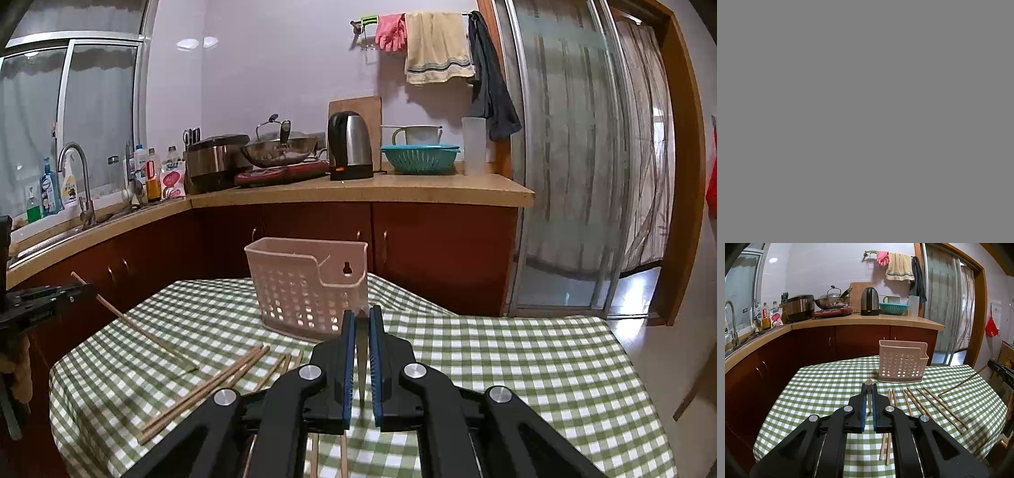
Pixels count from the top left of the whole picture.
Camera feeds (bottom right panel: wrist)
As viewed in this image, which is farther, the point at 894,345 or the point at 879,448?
the point at 894,345

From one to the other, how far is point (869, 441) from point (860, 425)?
0.697 ft

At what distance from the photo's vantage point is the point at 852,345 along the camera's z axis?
744 millimetres

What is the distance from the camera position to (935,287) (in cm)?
117.1

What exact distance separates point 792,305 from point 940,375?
44.25 inches

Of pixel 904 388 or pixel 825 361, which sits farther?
pixel 825 361

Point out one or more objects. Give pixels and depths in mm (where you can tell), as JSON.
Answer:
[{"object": "basket", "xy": [903, 362], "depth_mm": 369}, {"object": "chopstick", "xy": [869, 382]}, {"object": "desk", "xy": [826, 387], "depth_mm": 377}]

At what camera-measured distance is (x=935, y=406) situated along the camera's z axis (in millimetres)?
289

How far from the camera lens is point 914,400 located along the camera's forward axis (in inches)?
12.60

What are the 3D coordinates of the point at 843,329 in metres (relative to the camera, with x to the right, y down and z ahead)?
(-0.165, -0.198, 0.688)

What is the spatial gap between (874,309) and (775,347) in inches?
29.45

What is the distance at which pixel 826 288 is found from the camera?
1.014m

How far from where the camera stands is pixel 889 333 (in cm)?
70.3

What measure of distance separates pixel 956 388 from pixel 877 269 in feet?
4.206

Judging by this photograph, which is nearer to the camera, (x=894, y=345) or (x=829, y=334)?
(x=894, y=345)

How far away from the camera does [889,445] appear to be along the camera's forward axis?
0.194m

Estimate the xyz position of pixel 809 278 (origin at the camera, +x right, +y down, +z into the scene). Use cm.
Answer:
(-72.0, -97.6, 92.8)

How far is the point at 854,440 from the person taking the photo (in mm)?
209
